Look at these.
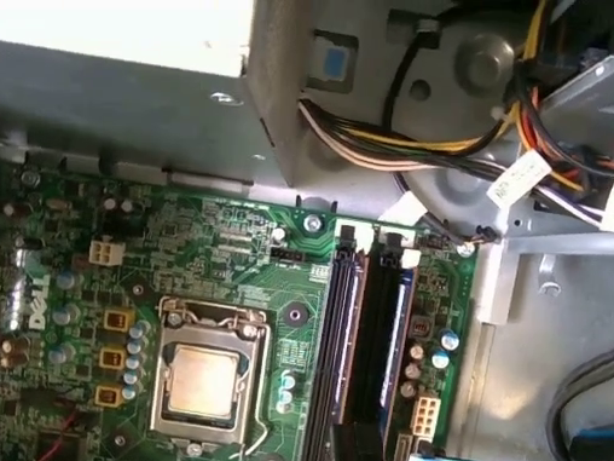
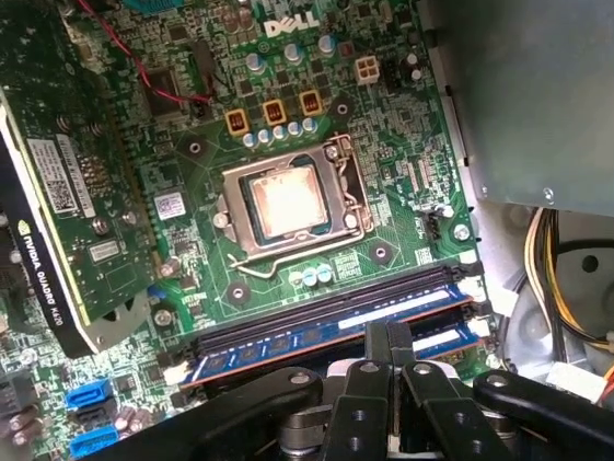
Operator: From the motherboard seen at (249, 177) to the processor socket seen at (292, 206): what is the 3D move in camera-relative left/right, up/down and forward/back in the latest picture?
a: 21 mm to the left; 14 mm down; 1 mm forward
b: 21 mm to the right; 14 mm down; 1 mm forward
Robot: b
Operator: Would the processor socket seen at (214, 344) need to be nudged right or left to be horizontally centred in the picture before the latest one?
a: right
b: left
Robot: a
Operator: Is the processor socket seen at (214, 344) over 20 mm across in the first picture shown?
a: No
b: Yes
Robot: b
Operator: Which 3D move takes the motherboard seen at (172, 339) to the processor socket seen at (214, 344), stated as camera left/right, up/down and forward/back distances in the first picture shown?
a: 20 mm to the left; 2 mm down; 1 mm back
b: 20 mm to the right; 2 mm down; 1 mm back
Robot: b
